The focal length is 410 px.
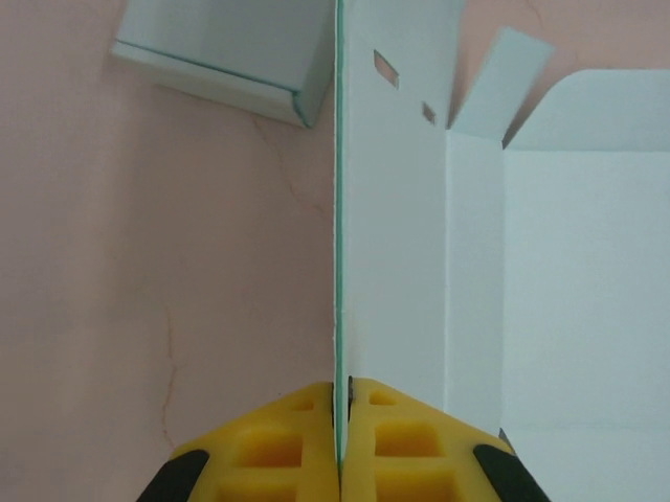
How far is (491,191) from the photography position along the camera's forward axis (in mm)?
207

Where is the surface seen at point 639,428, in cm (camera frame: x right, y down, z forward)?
(15.6, 9.1, 20.9)

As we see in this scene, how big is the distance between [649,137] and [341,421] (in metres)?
0.225

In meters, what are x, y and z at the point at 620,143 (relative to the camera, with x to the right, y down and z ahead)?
(0.146, -0.055, 0.209)

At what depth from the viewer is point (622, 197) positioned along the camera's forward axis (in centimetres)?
21.3

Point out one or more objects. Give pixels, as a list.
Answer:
- upright panel [393, 208]

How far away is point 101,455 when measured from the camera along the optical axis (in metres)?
0.241

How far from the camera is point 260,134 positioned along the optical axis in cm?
23.9

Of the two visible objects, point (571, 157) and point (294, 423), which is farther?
point (571, 157)

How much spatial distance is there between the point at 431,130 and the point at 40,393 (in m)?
0.269

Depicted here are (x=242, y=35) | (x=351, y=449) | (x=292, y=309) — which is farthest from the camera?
(x=292, y=309)

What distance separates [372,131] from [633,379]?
20.3 cm

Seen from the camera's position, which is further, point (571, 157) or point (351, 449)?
point (571, 157)

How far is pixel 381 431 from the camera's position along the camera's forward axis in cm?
7.1

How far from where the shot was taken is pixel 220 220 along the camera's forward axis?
9.44 inches

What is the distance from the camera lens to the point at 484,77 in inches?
6.83

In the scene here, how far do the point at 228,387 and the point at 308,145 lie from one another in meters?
0.146

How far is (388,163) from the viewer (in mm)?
117
